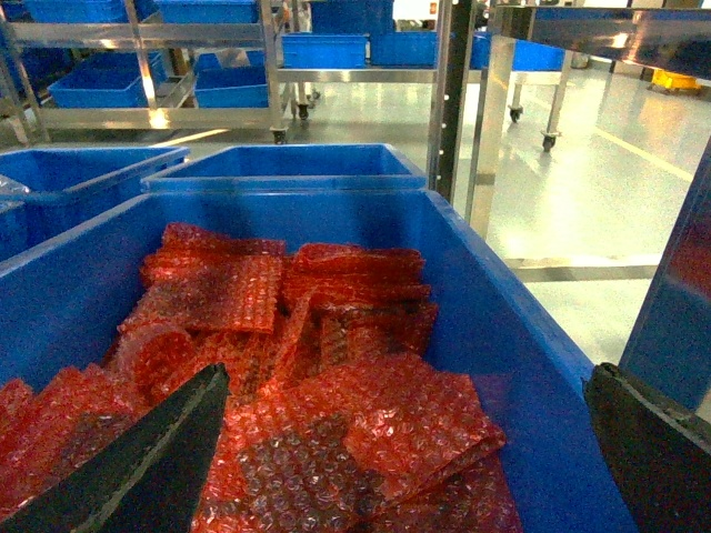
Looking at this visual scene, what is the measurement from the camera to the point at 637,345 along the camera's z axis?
240mm

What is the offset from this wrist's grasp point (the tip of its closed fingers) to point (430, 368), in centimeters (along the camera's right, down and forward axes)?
(3.8, 4.1, 20.6)

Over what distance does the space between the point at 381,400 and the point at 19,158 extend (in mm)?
996

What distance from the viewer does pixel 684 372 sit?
0.203 m

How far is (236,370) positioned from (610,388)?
0.980 ft

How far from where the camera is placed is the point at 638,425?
8.3cm

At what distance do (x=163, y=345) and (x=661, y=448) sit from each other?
12.78 inches

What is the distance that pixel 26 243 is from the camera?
19.95 inches

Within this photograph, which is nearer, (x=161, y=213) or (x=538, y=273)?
(x=161, y=213)

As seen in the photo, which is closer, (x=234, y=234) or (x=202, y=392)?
(x=202, y=392)

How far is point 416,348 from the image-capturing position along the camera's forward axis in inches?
17.77

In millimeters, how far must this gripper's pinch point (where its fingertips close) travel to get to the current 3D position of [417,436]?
160

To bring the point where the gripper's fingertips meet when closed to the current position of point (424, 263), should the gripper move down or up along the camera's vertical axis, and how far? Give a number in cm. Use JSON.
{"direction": "up", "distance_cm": 3.6}

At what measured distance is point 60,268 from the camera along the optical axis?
346 mm

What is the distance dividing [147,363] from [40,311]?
87mm

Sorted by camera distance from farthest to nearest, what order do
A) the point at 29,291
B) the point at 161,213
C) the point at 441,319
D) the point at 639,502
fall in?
the point at 161,213
the point at 441,319
the point at 29,291
the point at 639,502

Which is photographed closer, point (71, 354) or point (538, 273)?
point (71, 354)

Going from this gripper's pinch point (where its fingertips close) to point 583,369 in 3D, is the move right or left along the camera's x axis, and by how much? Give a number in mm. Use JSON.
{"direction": "right", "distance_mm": 88}

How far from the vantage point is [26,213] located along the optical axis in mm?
507

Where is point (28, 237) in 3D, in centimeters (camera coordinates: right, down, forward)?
(-38.7, -4.5, 51.1)

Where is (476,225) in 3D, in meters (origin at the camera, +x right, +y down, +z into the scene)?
(0.211, -0.093, 0.830)

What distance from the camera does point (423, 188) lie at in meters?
0.548

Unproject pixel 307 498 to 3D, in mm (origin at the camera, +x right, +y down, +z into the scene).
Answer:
(-28, 113, 225)

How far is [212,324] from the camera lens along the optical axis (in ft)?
1.249

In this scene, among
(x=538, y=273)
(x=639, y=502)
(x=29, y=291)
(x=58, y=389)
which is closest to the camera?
(x=639, y=502)

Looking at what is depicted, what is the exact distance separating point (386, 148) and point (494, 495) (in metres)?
0.771

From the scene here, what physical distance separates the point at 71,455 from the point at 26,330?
12.5 cm
